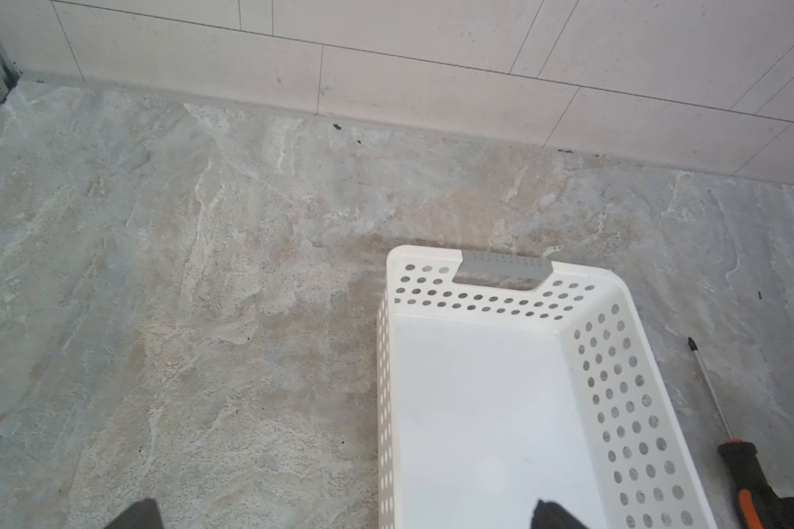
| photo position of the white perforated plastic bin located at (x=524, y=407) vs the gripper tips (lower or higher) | higher |
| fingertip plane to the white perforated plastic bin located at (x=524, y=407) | 20.0cm |
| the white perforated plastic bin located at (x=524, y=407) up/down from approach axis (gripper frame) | down by 16.3cm |
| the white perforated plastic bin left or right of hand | right |
